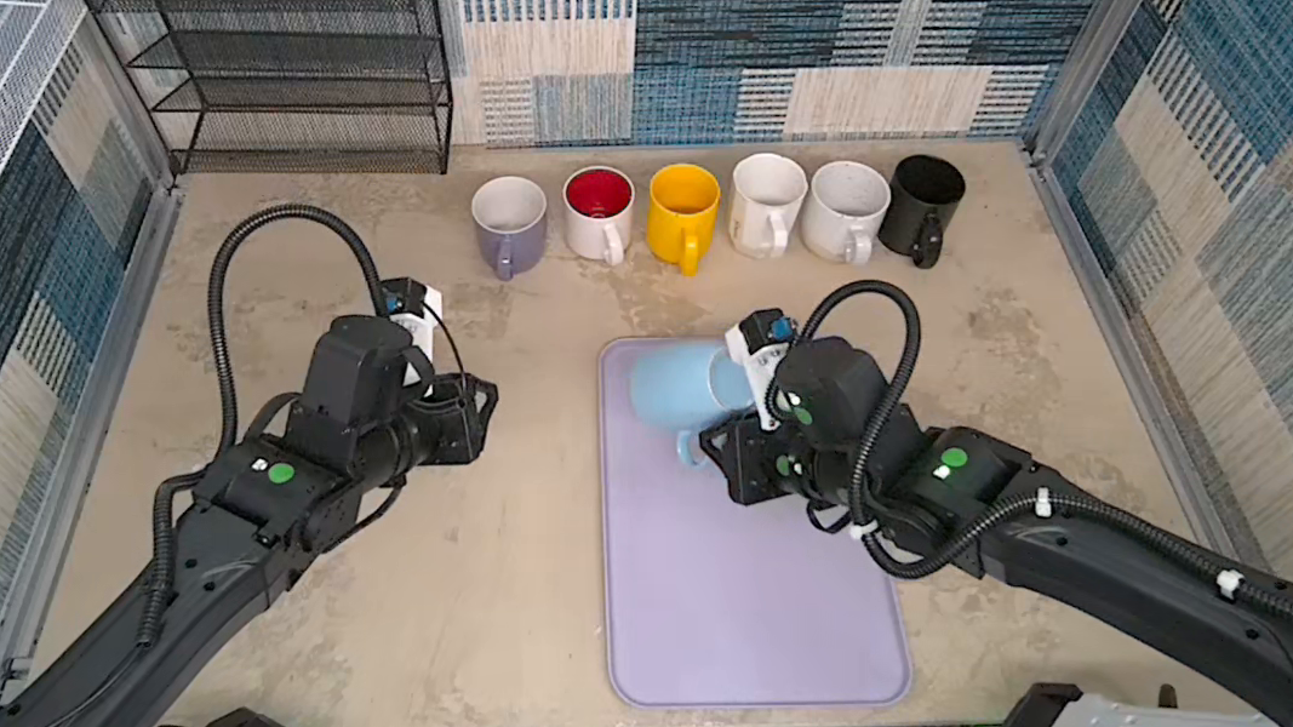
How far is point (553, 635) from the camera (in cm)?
83.6
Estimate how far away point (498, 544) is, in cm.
90.1
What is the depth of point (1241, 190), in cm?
91.5
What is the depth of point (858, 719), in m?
0.803
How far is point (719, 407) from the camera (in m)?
0.774
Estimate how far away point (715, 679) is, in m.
0.813
